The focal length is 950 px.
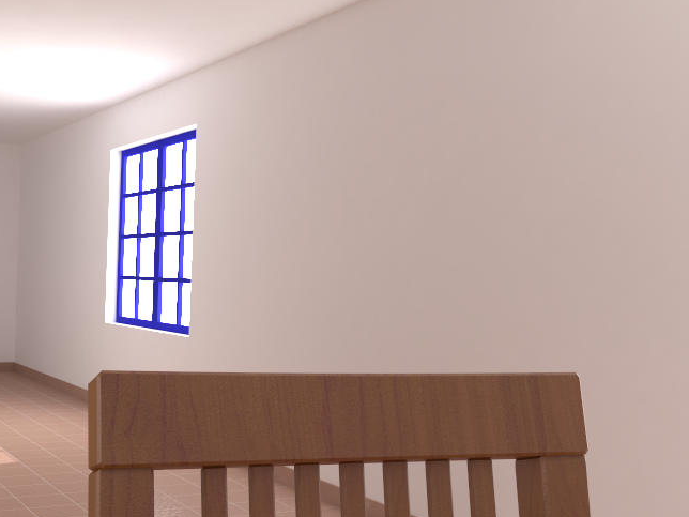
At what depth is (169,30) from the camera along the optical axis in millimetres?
5338

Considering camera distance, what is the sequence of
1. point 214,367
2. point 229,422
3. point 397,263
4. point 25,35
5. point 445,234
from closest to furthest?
point 229,422
point 445,234
point 397,263
point 25,35
point 214,367

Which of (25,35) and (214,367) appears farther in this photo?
(214,367)

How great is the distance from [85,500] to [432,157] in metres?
2.34

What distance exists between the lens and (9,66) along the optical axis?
636 centimetres

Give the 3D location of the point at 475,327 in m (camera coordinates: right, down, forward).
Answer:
(0.53, 0.28, 3.92)

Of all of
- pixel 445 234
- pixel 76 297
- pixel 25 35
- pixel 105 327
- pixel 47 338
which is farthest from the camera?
pixel 47 338

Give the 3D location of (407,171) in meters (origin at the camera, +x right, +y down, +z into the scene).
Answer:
(0.28, -0.39, 4.36)

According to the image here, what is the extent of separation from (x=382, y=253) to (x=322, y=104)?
977 millimetres

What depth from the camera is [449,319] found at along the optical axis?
4054 mm

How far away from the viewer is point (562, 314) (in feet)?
11.6

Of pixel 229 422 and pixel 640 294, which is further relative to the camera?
pixel 640 294

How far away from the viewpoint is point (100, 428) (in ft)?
1.73

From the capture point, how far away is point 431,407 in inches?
24.6

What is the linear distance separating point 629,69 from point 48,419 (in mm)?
5193

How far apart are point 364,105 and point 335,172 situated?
1.27ft

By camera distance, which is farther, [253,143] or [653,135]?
[253,143]

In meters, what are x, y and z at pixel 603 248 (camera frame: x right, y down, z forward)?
(0.90, -0.03, 3.38)

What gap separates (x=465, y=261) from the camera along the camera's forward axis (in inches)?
157

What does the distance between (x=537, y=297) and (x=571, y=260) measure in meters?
0.21

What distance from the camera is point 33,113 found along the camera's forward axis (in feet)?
27.0

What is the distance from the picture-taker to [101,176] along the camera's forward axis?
796 cm

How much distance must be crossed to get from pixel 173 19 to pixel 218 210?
1.32 metres
